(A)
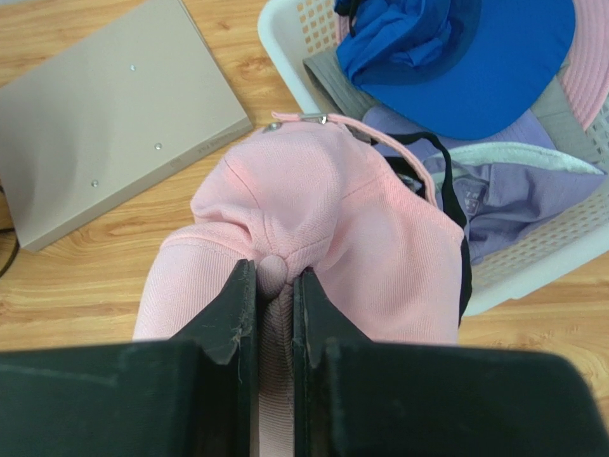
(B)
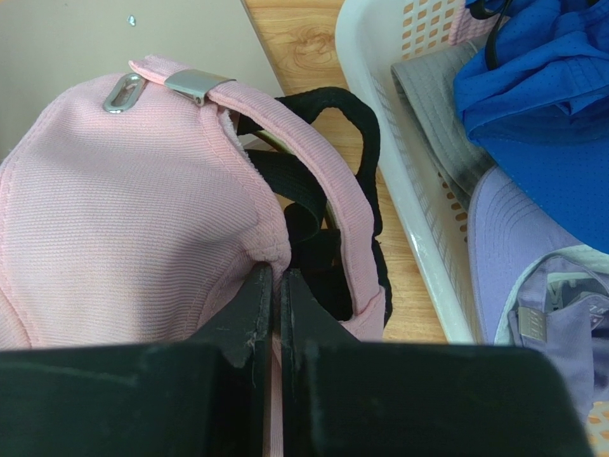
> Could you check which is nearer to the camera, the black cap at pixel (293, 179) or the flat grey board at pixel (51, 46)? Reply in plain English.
The black cap, it seems.
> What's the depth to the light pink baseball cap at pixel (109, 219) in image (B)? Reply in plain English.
The depth is 11.2 cm.
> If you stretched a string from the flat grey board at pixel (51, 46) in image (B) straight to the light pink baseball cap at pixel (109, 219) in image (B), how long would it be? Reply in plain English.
roughly 35.0 cm
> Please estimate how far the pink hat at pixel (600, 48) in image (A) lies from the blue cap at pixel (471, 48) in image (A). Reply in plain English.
Somewhere around 10.4 cm.
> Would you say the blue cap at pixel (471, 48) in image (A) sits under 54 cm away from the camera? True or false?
True
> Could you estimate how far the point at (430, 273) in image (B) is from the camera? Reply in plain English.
Around 24.9 cm.
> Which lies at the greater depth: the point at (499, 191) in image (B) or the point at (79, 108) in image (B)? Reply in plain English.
The point at (499, 191) in image (B), I'd say.
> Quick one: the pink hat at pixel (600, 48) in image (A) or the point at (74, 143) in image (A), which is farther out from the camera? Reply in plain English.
Probably the point at (74, 143) in image (A).
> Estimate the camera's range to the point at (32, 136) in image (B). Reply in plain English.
Around 13.0 cm.
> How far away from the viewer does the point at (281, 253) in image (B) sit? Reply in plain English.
I'd say 13.0 cm.
